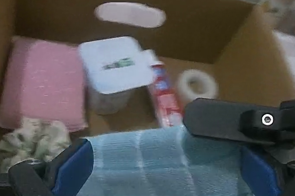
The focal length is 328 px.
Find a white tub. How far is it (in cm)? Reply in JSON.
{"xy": [114, 71], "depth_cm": 29.6}
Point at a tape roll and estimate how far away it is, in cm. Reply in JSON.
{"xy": [199, 84], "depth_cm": 39.9}
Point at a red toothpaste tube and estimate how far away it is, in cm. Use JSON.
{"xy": [166, 93], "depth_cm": 35.2}
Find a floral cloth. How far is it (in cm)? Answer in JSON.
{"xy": [31, 149], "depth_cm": 23.3}
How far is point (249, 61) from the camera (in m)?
0.36
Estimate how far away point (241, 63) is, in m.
0.37
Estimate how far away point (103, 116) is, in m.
0.33
